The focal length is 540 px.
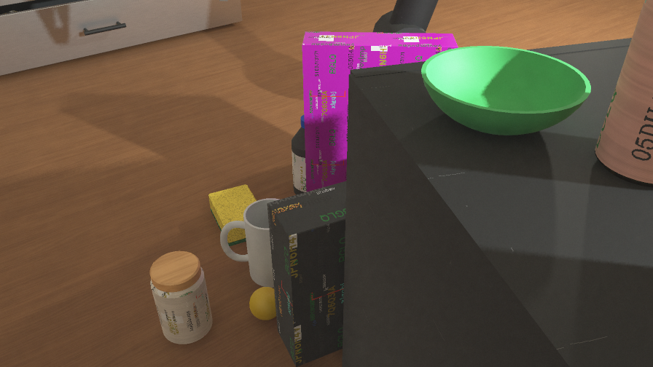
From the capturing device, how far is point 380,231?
414mm

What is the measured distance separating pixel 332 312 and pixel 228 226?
199 millimetres

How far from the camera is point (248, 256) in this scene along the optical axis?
75.0cm

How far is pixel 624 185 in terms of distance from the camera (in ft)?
1.00

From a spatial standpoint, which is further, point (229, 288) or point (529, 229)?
point (229, 288)

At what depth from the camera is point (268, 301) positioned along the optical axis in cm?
68.6

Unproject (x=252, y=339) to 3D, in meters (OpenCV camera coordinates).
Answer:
(-0.094, 0.198, 0.684)

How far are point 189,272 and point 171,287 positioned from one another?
0.087 feet

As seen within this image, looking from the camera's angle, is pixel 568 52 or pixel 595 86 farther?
pixel 568 52

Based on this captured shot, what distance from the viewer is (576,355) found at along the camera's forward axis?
0.21m

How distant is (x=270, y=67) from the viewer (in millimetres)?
1395

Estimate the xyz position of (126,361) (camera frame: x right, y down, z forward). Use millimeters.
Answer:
(-244, 217, 657)

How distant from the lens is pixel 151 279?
62.5 cm

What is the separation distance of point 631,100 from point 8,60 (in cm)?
141.6

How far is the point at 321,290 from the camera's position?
0.59 metres

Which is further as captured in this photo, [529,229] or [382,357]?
[382,357]

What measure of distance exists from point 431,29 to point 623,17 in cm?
64.1
